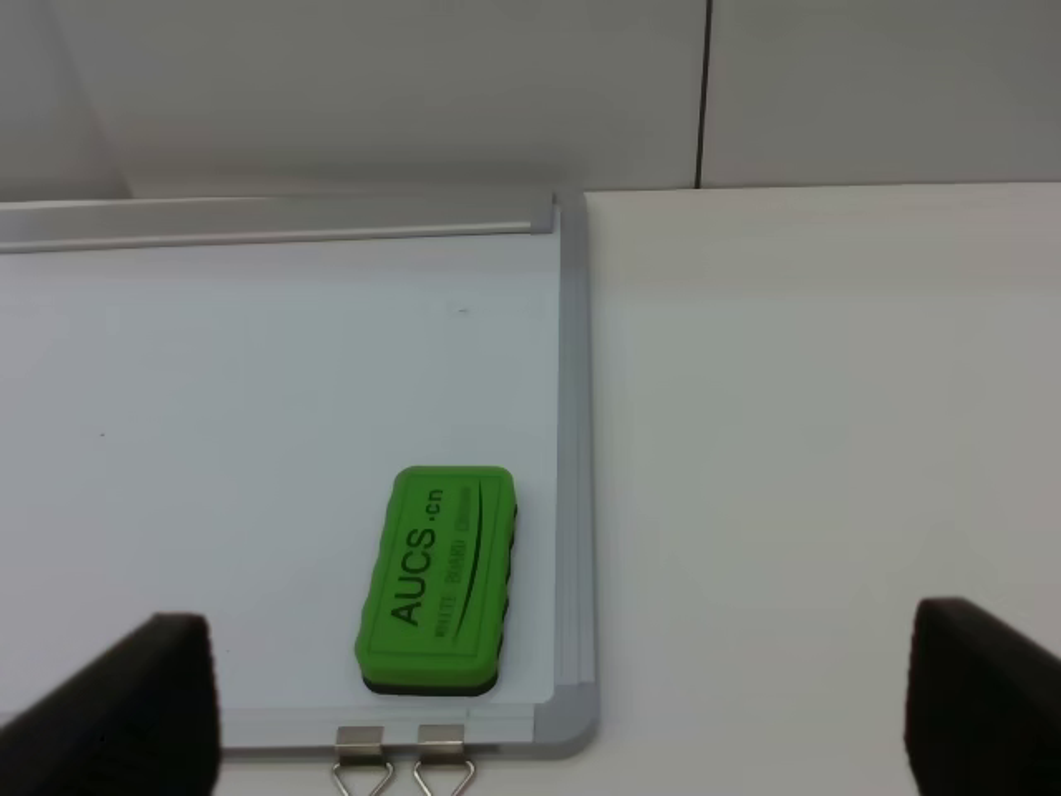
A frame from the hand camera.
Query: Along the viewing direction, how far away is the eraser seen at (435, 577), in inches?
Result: 16.6 inches
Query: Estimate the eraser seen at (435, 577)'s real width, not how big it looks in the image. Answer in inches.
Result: 2.2 inches
